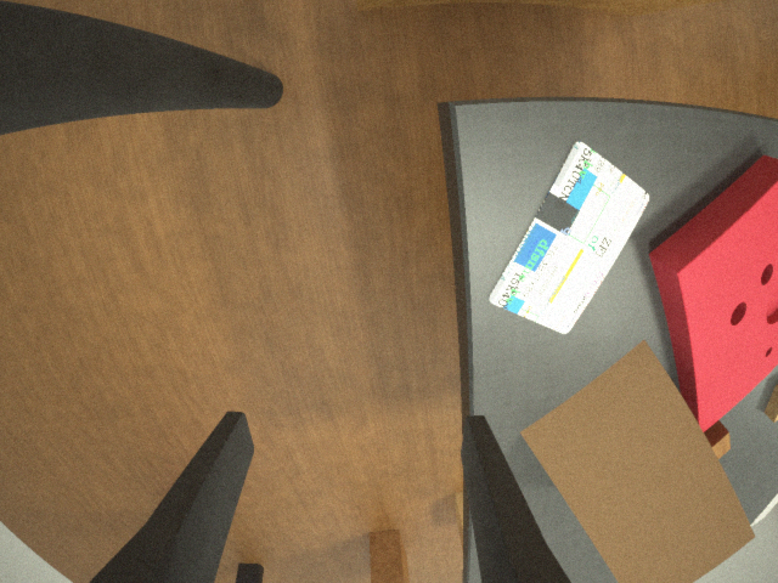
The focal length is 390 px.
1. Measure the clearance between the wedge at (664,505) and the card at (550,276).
5 cm
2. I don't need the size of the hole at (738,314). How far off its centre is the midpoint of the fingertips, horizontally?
23 cm
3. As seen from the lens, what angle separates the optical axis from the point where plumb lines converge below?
27 degrees
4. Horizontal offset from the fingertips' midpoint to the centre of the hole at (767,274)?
25 cm
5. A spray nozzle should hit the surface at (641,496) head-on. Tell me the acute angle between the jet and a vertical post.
44 degrees
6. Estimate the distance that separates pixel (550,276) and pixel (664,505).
17 cm
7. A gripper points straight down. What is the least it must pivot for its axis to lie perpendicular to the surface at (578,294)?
0 degrees
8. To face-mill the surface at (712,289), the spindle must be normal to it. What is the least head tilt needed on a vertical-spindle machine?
0 degrees
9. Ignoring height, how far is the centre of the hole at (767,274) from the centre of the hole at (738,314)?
3 cm
